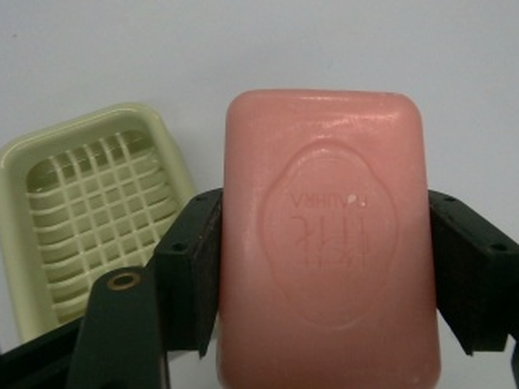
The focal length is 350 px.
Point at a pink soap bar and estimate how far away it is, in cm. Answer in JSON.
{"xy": [328, 307], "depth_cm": 7.5}
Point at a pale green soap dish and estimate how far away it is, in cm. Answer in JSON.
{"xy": [91, 185], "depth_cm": 18.4}
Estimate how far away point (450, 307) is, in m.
0.079
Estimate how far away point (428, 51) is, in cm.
25.0
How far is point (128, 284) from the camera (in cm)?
6.5
